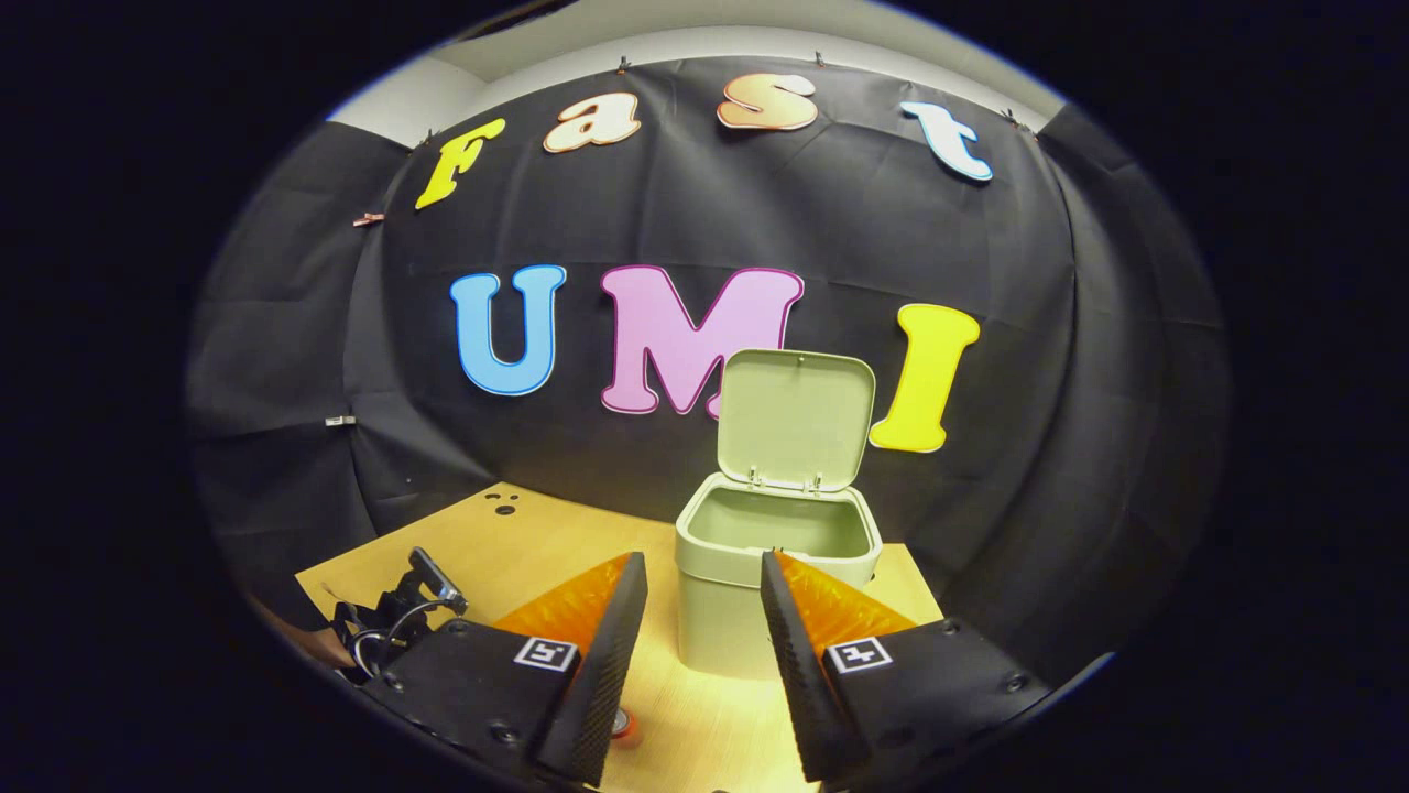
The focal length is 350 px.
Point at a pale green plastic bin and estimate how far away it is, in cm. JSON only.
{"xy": [779, 499], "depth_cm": 46.6}
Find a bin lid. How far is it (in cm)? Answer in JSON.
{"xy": [795, 394], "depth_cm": 43.0}
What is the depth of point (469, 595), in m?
0.44
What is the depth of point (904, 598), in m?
0.50
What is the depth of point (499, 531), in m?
0.69
